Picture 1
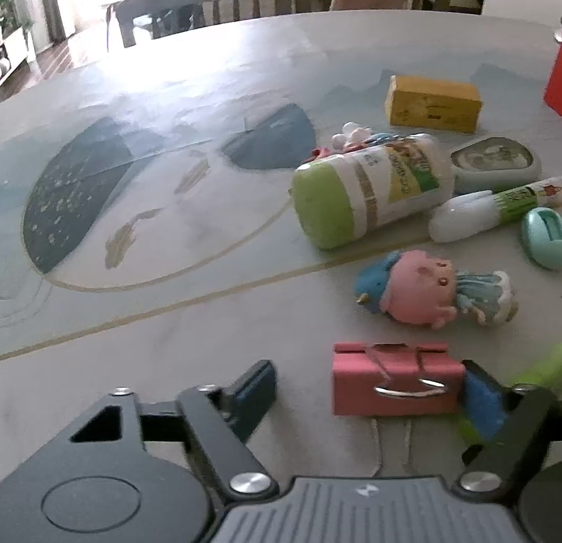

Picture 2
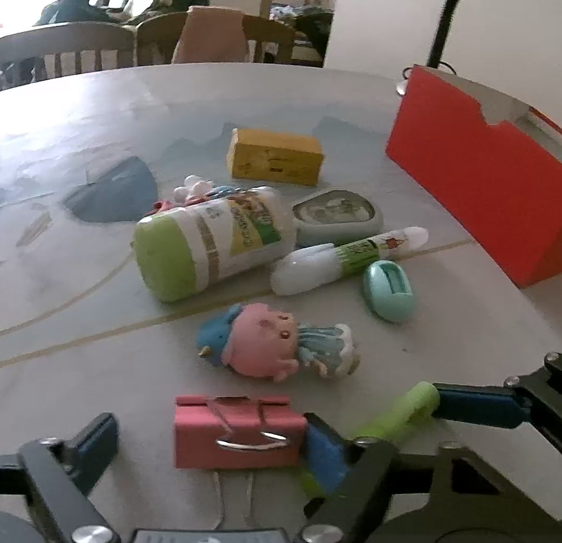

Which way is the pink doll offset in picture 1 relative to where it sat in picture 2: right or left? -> right
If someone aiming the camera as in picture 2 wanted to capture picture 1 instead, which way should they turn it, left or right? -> left
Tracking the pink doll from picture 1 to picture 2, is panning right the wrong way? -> yes
